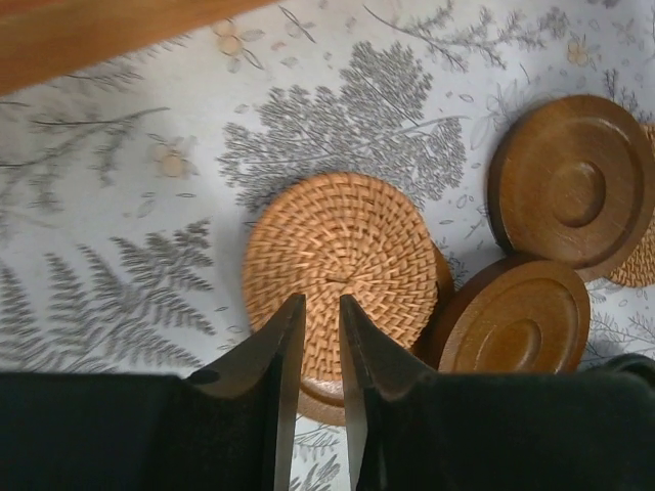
> If the gripper moves 0.04 m in the direction it points, is it still short of the wooden disc at pixel (517, 317), or not? Reply YES or NO.
NO.
> find the forward offset of the woven coaster at pixel (636, 273) from the fingertips along the gripper's axis
Tell me briefly.
Estimated 0.075 m.
> Should you shift left or right to be lined up with the woven coaster at pixel (636, 273)? Tell me briefly.
Looks like right.
> Estimate the left/right move needed to align the gripper with the wooden disc at pixel (517, 317). Tell me briefly.
0.105 m to the right, approximately.
